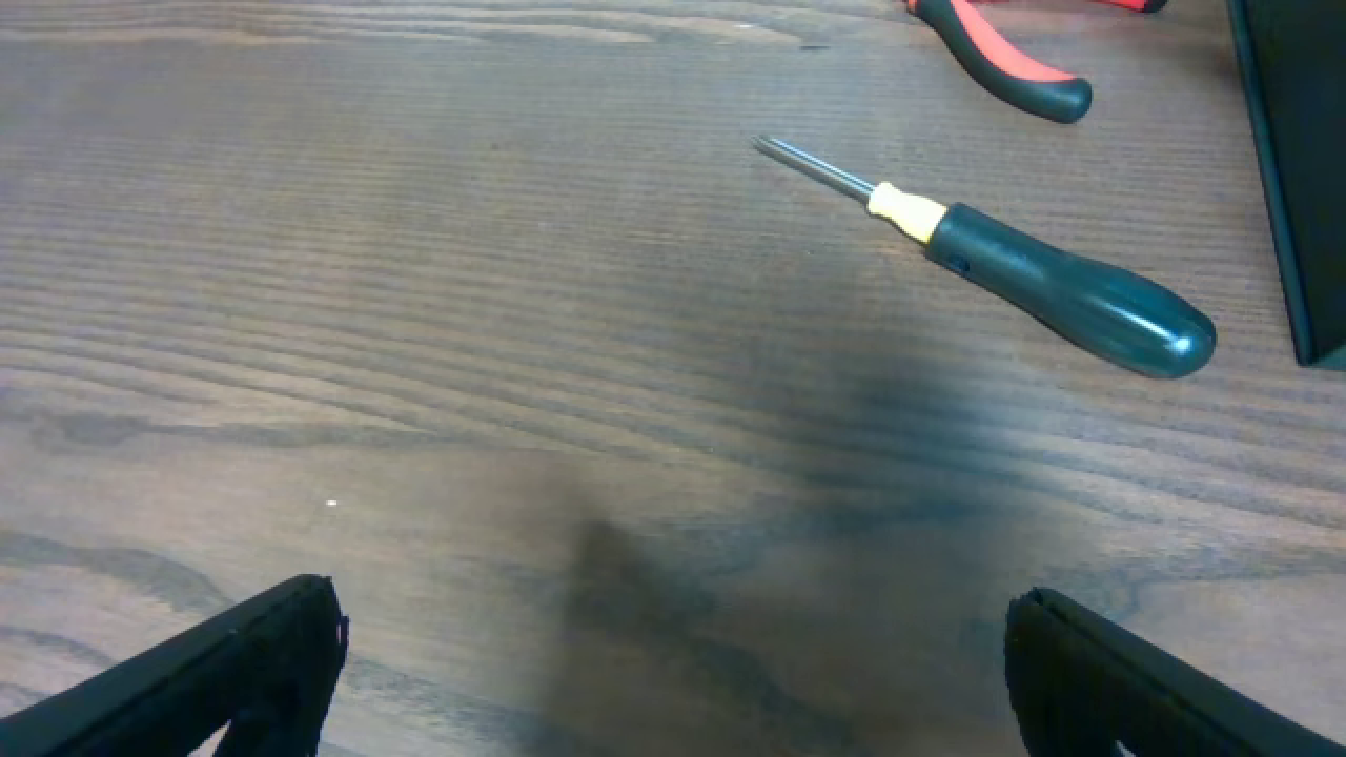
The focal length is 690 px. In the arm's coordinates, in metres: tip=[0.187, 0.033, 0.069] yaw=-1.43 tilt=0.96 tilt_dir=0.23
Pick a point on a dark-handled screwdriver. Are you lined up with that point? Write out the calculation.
Dark-handled screwdriver: at (1096, 303)
Where the gripper would land if it went straight down: (716, 677)
Offset right in the image ≈ 0.105 m
Offset up in the image ≈ 0.089 m
Image right, in the arm's axes = (cos(yaw), sin(yaw)) = (cos(-1.43), sin(-1.43)) = (0.140, -0.990)
Image up, in the arm's axes = (-sin(yaw), cos(yaw)) = (0.990, 0.140)
Move = offset right · image right + offset up · image up = 0.105 · (0.140, -0.990) + 0.089 · (0.990, 0.140) = (0.103, -0.091) m
Goal = tip + move = (0.187, 0.033) + (0.103, -0.091) = (0.290, -0.058) m
Distance to move = √(0.103² + (-0.091)²) = 0.137 m
Lined up (within 0.02 m)? 0.137 ≥ 0.02, so no
